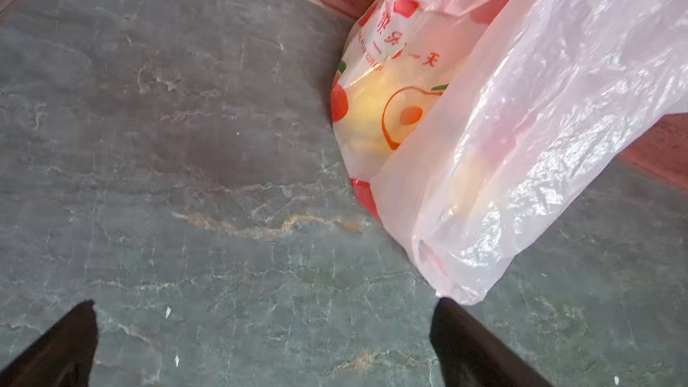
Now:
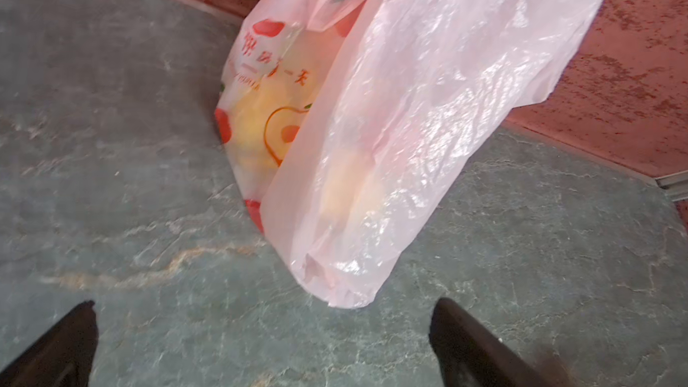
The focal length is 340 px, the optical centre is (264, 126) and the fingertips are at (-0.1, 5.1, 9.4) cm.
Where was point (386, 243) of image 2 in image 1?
[507, 238]
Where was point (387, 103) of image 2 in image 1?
[538, 83]
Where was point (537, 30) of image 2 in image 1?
out of view
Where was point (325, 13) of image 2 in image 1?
out of view
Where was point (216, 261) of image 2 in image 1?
[324, 231]
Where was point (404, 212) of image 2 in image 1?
[532, 206]
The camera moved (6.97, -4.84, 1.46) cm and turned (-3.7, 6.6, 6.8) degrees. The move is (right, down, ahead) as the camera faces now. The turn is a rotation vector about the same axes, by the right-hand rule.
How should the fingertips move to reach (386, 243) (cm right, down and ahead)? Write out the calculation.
Match in image 1: (507, 238)
Lens distortion: small
With the camera's turn undone = (507, 238) rotated by (3.7, -6.6, -6.8) degrees = (458, 183)
Parallax in x = 458 - 386 = 72 px
Pixels from centre = 458 - 264 = 194 px
Depth = (focal length * move right - pixels from centre * move ahead) / parallax = (340 * 6.97 - 194 * 1.46) / 72 = (2369.8 - 283.24) / 72 = 2086.56 / 72 = 29.0 cm
Right of the camera ~ 10.4 cm
Down from the camera ~ 9.4 cm
From the fingertips = (right, down, depth) - fingertips = (10.4, 9.4, 29.0) - (-0.1, 5.1, 9.4) = (10.5, 4.3, 19.6) cm
Would closing now pinch that exact spot? no
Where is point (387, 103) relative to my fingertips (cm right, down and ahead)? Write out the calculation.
Match in image 1: (538, 83)
Lens distortion: small
With the camera's turn undone = (538, 83) rotated by (3.7, -6.6, -6.8) degrees = (474, 37)
Parallax in x = 474 - 387 = 87 px
Pixels from centre = 474 - 264 = 210 px
Depth = (focal length * move right - pixels from centre * move ahead) / parallax = (340 * 6.97 - 210 * 1.46) / 87 = (2369.8 - 306.6) / 87 = 2063.2 / 87 = 23.7 cm
Right of the camera = (x - centre x) * depth / focal length = (387 - 264) * 23.7 / 340 = 8.6 cm
Down from the camera = (y - centre y) * depth / focal length = (103 - 126) * 23.7 / 340 = -1.6 cm
From the fingertips = (right, down, depth) - fingertips = (8.6, -1.6, 23.7) - (-0.1, 5.1, 9.4) = (8.7, -6.7, 14.3) cm
Would closing now pinch that exact spot? no
